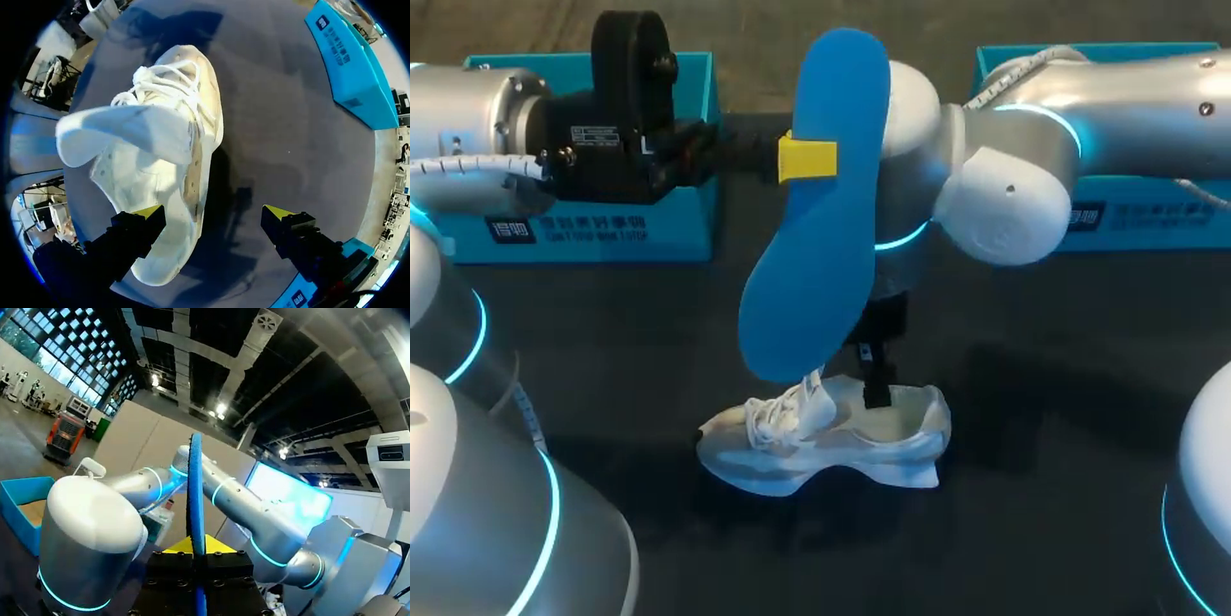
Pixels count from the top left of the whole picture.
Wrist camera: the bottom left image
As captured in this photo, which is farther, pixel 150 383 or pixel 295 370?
pixel 150 383

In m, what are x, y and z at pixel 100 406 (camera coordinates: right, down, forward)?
(-5.108, -2.831, 6.562)

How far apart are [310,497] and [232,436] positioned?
6.429 metres

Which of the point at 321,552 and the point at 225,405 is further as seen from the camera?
the point at 225,405

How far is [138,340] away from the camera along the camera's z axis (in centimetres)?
506.2

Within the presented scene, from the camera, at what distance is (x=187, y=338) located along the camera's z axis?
14.052 ft

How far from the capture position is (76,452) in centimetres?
381.8

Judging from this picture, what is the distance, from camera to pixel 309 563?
32.2cm

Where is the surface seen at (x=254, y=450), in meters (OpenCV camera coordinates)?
(2.423, -0.567, 7.761)

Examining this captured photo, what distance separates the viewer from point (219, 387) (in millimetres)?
6277

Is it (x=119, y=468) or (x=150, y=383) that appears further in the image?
(x=150, y=383)

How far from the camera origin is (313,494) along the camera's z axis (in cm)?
150.0

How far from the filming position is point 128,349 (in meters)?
5.828

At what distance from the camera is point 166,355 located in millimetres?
5660

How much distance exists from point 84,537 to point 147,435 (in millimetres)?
2485

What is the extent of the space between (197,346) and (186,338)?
1.531 ft

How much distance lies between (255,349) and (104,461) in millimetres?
4634
